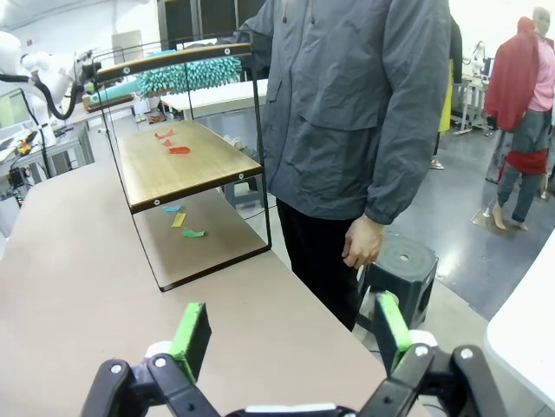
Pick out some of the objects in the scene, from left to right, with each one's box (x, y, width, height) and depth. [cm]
- white table: [0, 163, 385, 254], 47.5 cm
- white table: [160, 80, 108, 38], 179.1 cm
- yellow paper scrap: [172, 213, 14, 15], 66.4 cm
- dark green plastic stool: [357, 235, 81, 97], 109.3 cm
- clothed mannequin: [485, 8, 70, 222], 139.1 cm

